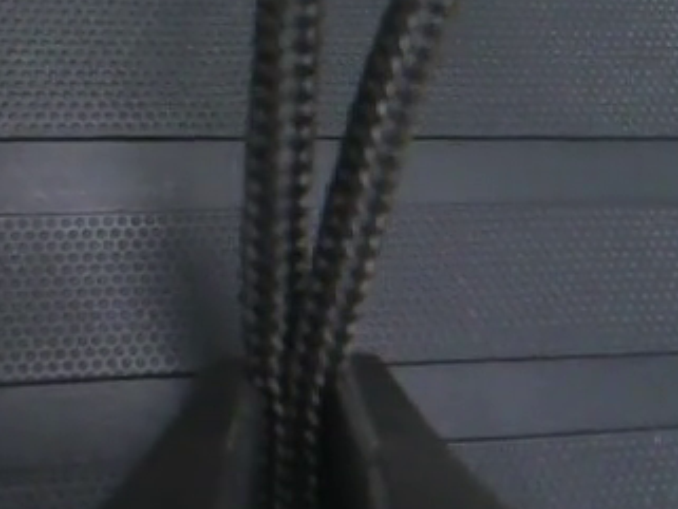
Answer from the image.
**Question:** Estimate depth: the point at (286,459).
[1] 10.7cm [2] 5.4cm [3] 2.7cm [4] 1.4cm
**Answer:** [1]

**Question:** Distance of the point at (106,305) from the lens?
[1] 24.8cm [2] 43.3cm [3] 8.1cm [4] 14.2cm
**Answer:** [4]

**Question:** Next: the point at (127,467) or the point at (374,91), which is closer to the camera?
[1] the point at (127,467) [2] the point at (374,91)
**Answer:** [2]

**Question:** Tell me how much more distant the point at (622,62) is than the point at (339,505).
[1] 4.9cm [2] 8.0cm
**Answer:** [2]

